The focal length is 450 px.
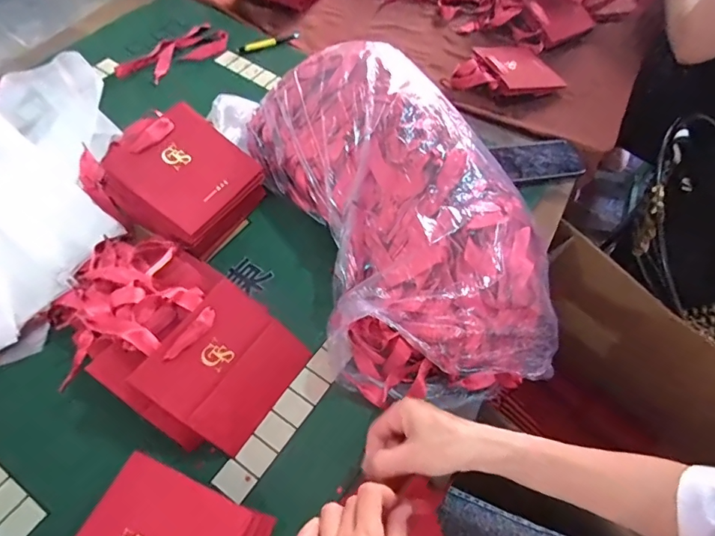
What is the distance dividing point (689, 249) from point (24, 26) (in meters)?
2.306

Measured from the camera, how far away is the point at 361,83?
56.8cm

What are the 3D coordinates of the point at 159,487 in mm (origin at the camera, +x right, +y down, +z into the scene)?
(-192, 215, 451)

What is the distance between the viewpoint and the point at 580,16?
860mm

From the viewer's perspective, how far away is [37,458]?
492mm

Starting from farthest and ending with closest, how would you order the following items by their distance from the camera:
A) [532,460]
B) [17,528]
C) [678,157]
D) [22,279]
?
[678,157] > [22,279] > [17,528] > [532,460]

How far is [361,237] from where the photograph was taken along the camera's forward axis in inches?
22.00

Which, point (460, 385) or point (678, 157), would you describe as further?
point (678, 157)

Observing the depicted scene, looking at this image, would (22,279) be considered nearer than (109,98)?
Yes

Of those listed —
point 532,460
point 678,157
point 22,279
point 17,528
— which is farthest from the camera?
point 678,157

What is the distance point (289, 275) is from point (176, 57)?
0.516m

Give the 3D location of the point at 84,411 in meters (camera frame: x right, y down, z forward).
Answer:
(-0.303, 0.160, 0.522)

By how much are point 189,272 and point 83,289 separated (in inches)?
4.47

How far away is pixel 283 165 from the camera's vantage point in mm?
631

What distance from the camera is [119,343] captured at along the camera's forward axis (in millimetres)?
473

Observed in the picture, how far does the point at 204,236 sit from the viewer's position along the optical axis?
583 mm

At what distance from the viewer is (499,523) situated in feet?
1.608

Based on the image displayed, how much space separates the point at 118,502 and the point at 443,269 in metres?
0.391

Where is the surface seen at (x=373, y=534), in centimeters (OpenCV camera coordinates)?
(1.3, 20.3, 33.9)

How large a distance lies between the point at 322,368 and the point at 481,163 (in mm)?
320

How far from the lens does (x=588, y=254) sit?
73.5cm

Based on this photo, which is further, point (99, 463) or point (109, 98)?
point (109, 98)

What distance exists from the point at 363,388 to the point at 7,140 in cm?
64.9
